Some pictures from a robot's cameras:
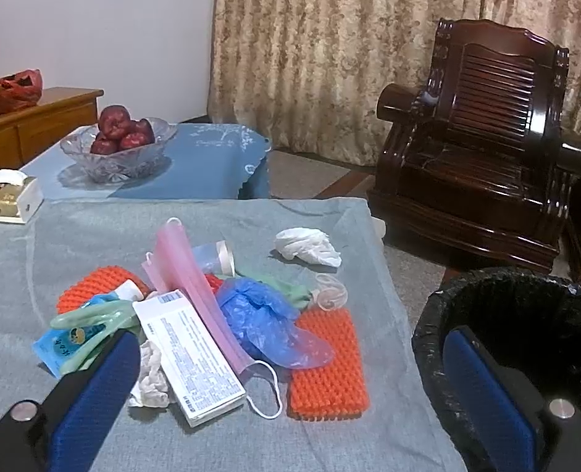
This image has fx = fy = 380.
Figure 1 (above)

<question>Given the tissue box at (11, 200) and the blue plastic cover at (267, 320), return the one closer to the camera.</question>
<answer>The blue plastic cover.</answer>
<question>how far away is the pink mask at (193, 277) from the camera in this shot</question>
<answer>Around 14.4 inches.</answer>
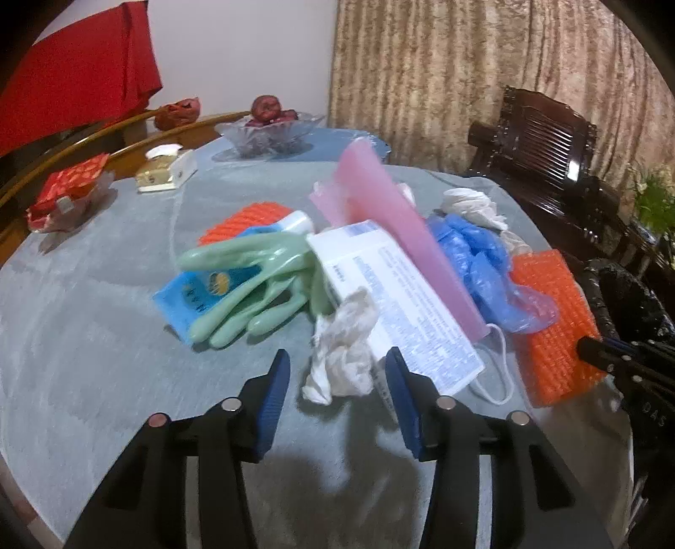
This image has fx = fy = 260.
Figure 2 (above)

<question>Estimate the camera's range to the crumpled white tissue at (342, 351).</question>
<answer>Around 4.2 inches.</answer>
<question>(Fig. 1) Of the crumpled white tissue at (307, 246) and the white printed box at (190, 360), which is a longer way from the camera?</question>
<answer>The crumpled white tissue.</answer>
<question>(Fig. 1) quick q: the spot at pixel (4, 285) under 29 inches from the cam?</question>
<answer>Yes.</answer>
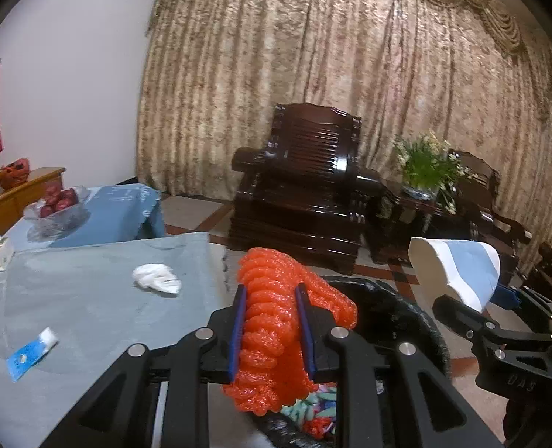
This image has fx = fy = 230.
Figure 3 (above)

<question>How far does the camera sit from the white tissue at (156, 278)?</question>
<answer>Around 13.4 inches.</answer>
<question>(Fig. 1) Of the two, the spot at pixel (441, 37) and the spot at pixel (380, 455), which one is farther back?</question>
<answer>The spot at pixel (441, 37).</answer>
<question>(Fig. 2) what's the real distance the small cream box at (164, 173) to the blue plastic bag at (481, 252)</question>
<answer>Around 20.2 inches.</answer>
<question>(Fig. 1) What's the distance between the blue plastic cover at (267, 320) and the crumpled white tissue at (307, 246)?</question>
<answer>Around 6.6 inches.</answer>
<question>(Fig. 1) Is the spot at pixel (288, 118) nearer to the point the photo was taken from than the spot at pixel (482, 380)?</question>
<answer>No.</answer>
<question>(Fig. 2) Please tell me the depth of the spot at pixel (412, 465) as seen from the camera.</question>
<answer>Around 4.4 inches.</answer>
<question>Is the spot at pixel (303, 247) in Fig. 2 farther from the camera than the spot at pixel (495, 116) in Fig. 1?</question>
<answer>No.</answer>
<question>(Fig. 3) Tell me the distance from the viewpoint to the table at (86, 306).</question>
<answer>Around 10.7 inches.</answer>
